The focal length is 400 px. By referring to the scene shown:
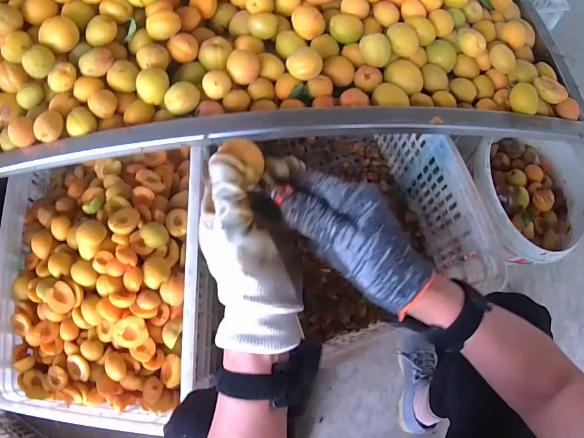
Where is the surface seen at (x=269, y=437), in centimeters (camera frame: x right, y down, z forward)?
(-1.1, 16.8, 27.4)

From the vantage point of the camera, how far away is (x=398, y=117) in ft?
1.352

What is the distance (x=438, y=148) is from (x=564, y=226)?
29.3 cm

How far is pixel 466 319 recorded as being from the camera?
280mm

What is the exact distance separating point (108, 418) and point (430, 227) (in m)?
0.661

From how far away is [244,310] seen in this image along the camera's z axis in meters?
0.270

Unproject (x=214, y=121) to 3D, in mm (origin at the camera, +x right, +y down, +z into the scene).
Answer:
(-78, -103, 402)

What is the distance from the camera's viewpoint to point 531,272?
0.796 metres

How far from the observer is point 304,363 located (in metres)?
0.325

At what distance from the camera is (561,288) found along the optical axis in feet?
2.552

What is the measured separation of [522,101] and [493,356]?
0.319 m

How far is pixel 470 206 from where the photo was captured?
596 millimetres

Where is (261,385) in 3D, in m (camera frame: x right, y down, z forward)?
(-0.019, 0.122, 0.274)

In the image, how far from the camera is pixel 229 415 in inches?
10.70

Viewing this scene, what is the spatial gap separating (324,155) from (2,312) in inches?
27.78

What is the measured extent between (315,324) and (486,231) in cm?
35.3

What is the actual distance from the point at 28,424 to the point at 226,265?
0.785m

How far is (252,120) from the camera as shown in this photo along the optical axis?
0.402 meters
